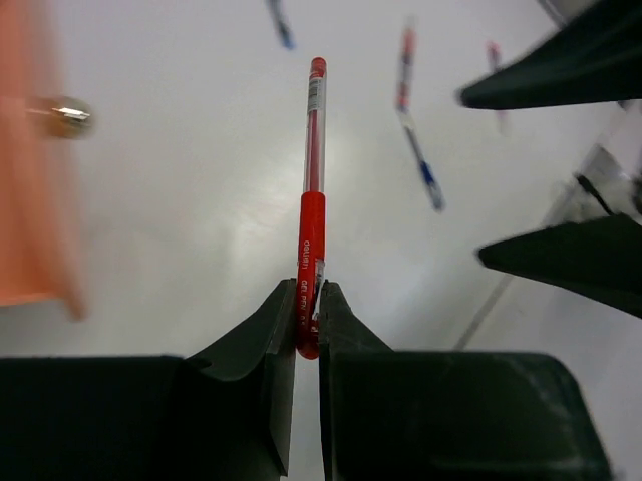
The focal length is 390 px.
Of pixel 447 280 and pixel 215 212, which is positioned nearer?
pixel 215 212

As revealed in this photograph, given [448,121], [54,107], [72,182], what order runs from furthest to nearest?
[448,121] → [72,182] → [54,107]

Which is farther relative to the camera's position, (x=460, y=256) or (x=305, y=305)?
(x=460, y=256)

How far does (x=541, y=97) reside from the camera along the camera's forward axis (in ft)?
0.46

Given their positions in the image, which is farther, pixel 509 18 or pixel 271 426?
pixel 509 18

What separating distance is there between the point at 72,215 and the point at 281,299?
354 mm

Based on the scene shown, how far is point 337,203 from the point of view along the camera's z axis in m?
0.47

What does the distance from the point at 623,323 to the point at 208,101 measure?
2.194 feet

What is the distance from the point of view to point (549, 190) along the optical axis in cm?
58.8

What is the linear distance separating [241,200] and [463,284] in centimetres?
30.3

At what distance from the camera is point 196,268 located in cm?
41.2

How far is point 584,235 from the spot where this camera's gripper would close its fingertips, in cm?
14.3

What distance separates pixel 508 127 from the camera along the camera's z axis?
1.907ft

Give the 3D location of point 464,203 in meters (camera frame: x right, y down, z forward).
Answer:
(0.191, -0.051, 0.535)

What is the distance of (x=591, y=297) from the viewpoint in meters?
0.18

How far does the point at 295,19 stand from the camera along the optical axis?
494mm

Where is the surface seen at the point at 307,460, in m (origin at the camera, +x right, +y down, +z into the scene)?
(-0.018, 0.234, 0.416)

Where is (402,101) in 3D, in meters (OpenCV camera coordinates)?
(0.105, -0.188, 0.527)

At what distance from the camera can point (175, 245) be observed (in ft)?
1.34

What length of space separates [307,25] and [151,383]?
1.798ft

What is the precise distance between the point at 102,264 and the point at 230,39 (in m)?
0.29

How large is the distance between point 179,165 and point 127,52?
5.37 inches

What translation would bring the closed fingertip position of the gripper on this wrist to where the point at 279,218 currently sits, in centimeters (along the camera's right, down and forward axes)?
(-4.5, -4.4, 29.9)

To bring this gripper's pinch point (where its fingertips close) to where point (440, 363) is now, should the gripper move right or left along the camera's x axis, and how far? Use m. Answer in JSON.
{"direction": "right", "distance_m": 0.017}

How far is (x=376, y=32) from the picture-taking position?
532mm

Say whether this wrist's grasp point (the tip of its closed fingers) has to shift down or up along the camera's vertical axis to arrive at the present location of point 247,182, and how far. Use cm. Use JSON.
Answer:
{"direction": "up", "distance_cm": 8.4}

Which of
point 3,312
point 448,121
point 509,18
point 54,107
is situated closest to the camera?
point 54,107
